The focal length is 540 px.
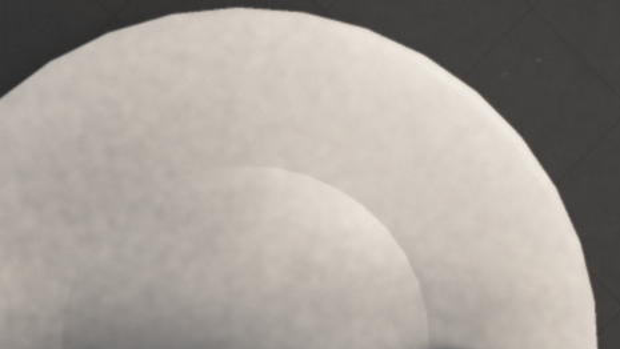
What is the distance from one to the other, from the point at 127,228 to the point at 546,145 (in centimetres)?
12.3

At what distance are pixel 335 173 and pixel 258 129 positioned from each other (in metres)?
0.025

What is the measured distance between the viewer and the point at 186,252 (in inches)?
5.90

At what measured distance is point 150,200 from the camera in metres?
0.147

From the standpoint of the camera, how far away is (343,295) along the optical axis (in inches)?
6.14

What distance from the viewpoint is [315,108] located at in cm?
14.2

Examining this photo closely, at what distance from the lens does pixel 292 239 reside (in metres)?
0.153

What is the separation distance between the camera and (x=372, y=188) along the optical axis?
151 mm

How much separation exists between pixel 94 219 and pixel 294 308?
0.203 feet

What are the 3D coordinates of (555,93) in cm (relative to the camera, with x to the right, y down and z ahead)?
(7.1, -2.3, 16.1)

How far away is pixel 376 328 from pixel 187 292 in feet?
0.182

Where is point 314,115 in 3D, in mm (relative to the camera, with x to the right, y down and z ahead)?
(1, -16, 143)

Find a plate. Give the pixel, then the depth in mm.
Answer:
[239,231], 151 mm

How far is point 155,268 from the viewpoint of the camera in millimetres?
149

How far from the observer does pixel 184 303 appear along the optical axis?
151 mm
